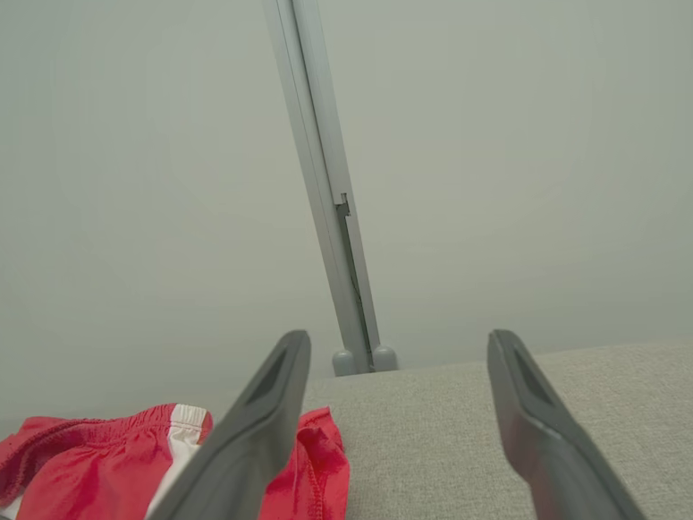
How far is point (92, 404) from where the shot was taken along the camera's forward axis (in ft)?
2.767

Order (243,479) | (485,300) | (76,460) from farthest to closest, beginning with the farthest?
1. (485,300)
2. (76,460)
3. (243,479)

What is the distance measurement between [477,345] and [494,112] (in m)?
0.356

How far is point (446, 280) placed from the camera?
68.4 cm

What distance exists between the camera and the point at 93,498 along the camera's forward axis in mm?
267

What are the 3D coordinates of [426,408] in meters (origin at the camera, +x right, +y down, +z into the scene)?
(0.063, 0.118, 0.338)

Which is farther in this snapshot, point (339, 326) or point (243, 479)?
point (339, 326)

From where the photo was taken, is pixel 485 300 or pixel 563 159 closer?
pixel 563 159

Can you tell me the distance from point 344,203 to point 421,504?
501 mm

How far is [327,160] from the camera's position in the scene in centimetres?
67.6

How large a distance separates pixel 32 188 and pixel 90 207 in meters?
0.094

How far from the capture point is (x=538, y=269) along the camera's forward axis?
25.80 inches

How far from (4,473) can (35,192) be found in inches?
22.26

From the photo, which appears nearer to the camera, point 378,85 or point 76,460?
point 76,460

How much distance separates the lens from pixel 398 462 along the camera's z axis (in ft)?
0.918

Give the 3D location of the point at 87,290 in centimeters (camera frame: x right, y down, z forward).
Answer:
(-43.4, 5.3, 78.0)

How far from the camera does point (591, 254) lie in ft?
2.086

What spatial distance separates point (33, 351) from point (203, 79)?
1.889ft

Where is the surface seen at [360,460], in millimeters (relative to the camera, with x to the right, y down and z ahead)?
(9, 136, 289)

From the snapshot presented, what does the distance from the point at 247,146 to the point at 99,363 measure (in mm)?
480

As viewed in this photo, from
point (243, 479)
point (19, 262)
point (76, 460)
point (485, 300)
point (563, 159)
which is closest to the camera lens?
point (243, 479)

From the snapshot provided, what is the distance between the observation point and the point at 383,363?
28.76 inches

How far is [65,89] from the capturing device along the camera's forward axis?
0.695 metres
